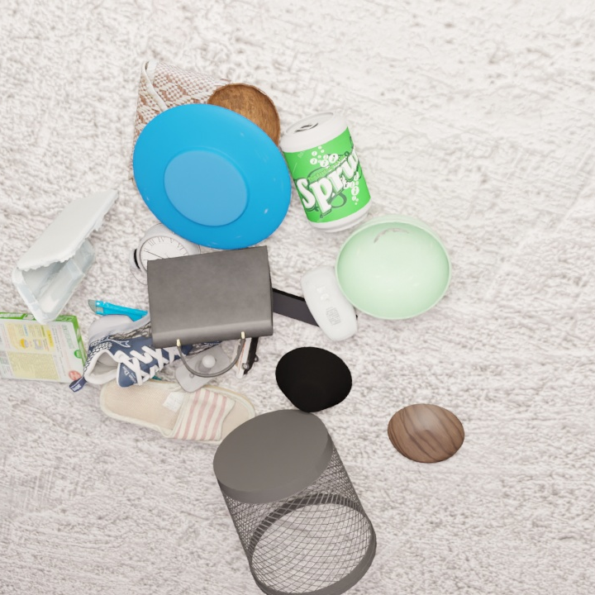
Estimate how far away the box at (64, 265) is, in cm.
108.4
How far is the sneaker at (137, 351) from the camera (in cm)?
117.3
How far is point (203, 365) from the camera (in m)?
1.145
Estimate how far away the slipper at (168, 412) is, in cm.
125.4
